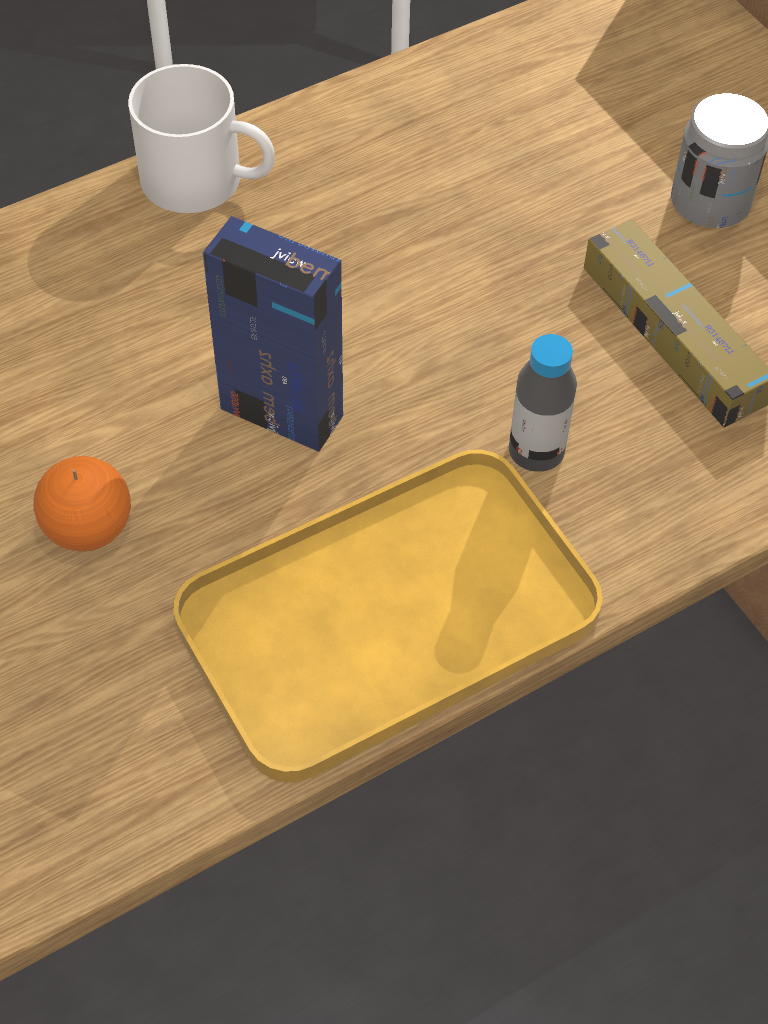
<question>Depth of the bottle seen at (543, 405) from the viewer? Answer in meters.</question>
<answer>1.20 meters</answer>
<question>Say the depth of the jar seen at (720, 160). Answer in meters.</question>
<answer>1.34 meters</answer>
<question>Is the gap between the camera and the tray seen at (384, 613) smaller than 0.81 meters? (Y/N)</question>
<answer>N</answer>
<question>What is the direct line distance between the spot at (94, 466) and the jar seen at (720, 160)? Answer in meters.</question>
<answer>0.57 meters</answer>
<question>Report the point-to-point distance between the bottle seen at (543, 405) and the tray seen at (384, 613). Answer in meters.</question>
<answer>0.19 meters</answer>
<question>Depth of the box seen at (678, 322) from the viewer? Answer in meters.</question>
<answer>1.30 meters</answer>
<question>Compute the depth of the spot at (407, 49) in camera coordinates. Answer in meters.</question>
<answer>1.53 meters</answer>
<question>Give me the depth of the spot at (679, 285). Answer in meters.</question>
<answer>1.33 meters</answer>
